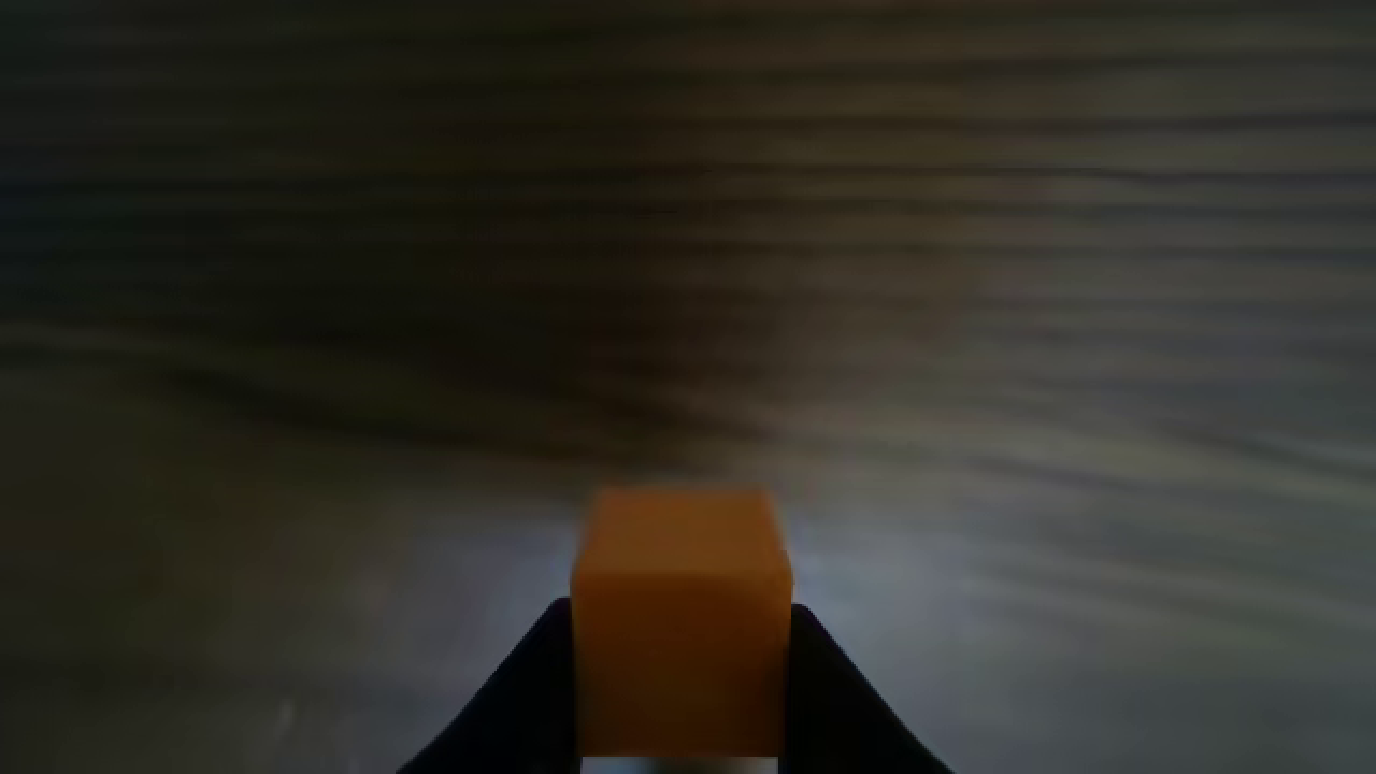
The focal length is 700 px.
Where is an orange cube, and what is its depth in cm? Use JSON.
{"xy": [680, 572], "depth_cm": 8.1}
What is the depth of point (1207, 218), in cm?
13.5
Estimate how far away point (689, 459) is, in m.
0.145
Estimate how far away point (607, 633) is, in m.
0.081
